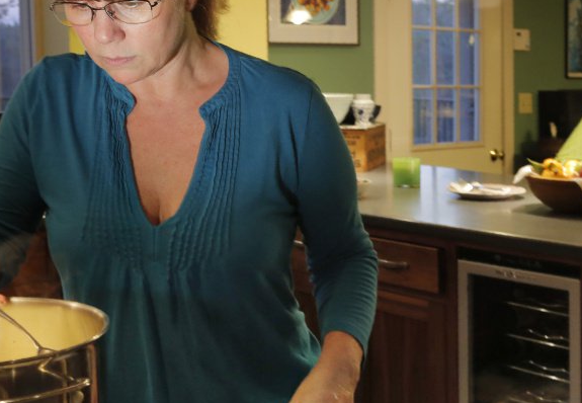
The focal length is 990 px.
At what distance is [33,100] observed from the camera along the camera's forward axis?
1250 millimetres

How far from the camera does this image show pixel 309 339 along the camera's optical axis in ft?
4.33

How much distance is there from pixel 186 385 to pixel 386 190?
259 centimetres

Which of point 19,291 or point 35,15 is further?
point 35,15

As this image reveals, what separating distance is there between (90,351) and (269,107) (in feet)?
1.61

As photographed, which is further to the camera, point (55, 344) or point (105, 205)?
point (105, 205)

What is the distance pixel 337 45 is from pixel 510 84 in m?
1.78

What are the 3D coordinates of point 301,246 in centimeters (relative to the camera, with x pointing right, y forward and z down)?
(3, 339, 15)

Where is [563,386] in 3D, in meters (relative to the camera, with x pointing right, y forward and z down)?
(0.77, 2.81, 0.52)

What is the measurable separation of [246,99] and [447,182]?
9.27 feet

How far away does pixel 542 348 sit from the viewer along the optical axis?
287 cm

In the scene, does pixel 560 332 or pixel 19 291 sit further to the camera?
pixel 19 291

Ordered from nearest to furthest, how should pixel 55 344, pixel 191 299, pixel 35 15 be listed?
pixel 55 344, pixel 191 299, pixel 35 15

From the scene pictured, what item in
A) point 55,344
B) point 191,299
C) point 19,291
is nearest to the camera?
point 55,344

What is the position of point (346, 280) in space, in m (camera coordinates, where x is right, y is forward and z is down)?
(0.07, 1.24, 0.10)

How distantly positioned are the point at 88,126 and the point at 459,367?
1957 millimetres

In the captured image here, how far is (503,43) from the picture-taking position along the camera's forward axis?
21.1ft

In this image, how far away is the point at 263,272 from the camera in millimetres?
1222

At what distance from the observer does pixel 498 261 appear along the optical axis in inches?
111

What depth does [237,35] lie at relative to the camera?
4.62m

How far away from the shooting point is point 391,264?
3.06 m

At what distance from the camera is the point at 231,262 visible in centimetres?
120

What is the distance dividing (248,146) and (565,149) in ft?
12.5
